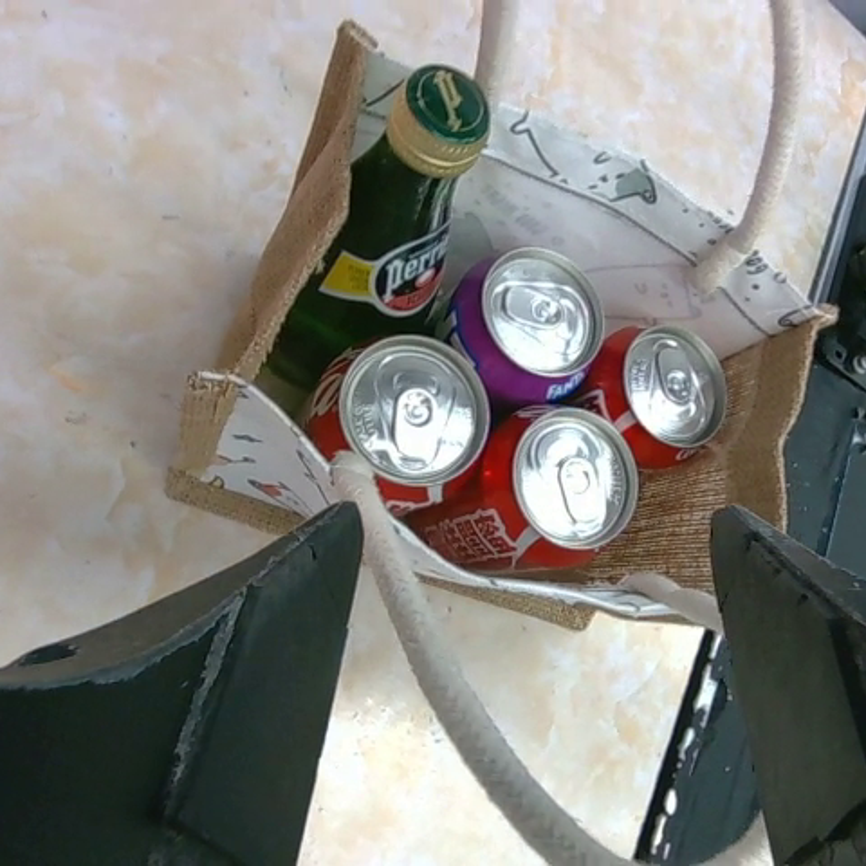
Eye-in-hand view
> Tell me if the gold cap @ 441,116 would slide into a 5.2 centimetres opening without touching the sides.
Yes
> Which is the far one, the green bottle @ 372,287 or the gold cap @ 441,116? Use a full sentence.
Depth comparison of the green bottle @ 372,287 and the gold cap @ 441,116: the farther is the green bottle.
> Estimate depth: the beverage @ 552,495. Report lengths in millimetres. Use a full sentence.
Relative to the camera, the beverage @ 552,495 sits at a depth of 260 millimetres.
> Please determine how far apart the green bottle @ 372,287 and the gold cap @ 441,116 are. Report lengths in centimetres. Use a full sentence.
The estimated distance from the gold cap @ 441,116 to the green bottle @ 372,287 is 7.2 centimetres.
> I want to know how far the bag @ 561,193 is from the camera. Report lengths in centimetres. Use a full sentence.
The distance from the camera to the bag @ 561,193 is 27.1 centimetres.
